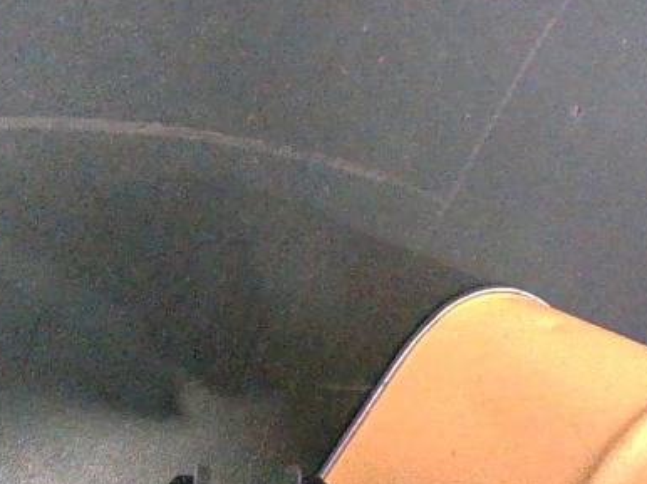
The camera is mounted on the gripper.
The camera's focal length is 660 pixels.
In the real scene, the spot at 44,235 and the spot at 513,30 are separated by 0.08 m, point to point.
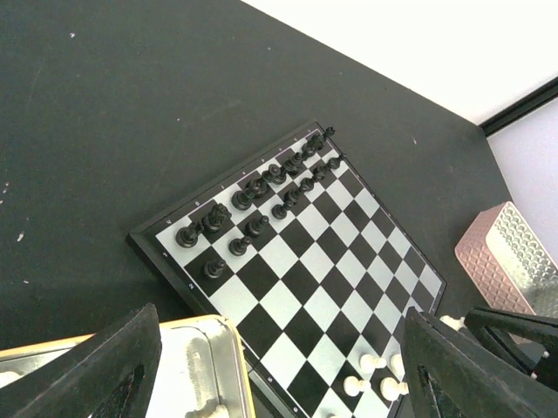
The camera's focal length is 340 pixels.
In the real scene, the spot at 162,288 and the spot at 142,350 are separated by 0.19 m, point to point.
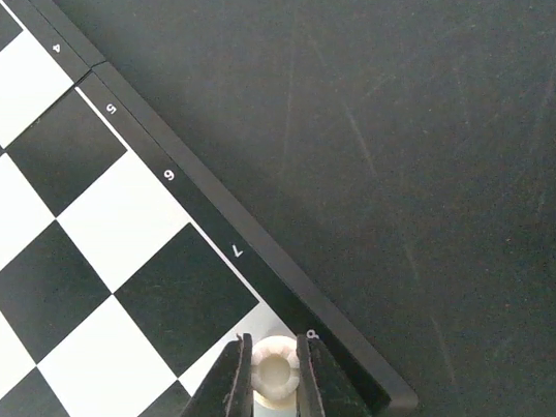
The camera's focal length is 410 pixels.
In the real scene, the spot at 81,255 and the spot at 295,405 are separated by 0.08 m, point to point.
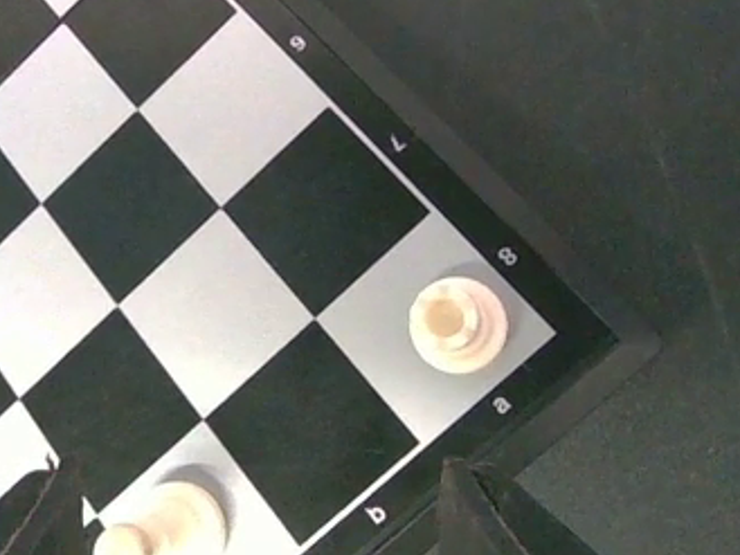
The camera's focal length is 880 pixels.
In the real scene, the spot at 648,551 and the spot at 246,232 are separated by 0.10 m, point to point.
